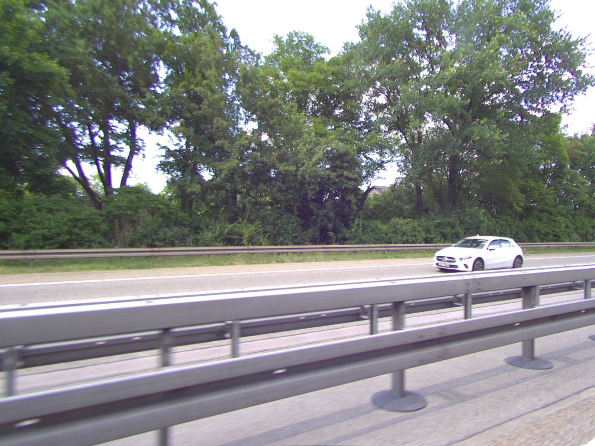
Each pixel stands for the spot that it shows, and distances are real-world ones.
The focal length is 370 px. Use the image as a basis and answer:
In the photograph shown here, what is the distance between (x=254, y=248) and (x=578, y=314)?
45.8 feet

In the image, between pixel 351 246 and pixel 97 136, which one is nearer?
pixel 351 246

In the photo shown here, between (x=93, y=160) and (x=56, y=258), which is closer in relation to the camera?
(x=56, y=258)

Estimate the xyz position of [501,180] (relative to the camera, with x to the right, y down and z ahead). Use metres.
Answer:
(17.35, -3.47, 29.99)

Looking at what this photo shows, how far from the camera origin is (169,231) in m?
18.2

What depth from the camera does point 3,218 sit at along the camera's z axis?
51.7 feet

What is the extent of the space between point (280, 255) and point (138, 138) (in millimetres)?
9920

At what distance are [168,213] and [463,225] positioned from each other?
20.9 metres

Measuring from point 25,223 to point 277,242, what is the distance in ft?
37.7

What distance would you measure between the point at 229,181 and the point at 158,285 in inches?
393

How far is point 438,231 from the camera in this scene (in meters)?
25.9

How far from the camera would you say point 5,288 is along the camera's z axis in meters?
9.80

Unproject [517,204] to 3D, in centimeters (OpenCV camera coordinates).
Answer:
(1857, -150, 2962)

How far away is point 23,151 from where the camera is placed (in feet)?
50.1

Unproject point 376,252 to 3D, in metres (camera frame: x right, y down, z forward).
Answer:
(4.35, 1.58, 19.96)

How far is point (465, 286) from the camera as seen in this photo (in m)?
3.56

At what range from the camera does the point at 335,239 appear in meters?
22.9

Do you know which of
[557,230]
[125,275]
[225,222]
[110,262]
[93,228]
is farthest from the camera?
[557,230]

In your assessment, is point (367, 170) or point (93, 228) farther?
point (367, 170)

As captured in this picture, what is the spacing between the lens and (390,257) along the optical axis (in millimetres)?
19067

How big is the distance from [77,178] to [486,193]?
34.2 m

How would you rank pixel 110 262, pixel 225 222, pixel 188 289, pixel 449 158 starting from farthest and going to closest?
1. pixel 449 158
2. pixel 225 222
3. pixel 110 262
4. pixel 188 289

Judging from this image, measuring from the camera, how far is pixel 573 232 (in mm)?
33176
